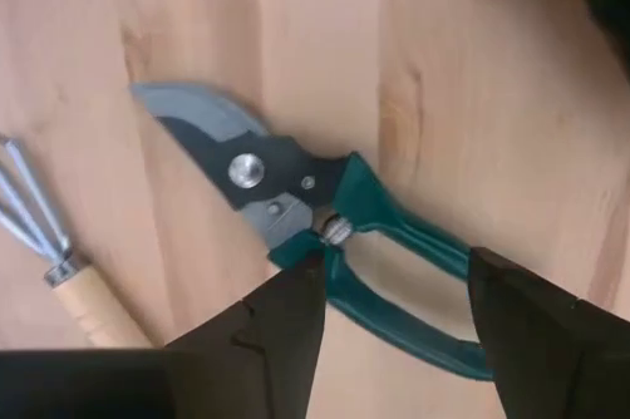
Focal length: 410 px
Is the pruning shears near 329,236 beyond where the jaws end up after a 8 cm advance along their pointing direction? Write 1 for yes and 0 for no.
0
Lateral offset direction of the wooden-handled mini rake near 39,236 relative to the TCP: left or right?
left
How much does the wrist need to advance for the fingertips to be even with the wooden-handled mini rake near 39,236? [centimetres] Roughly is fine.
about 6 cm
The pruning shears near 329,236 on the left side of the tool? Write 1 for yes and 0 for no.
1
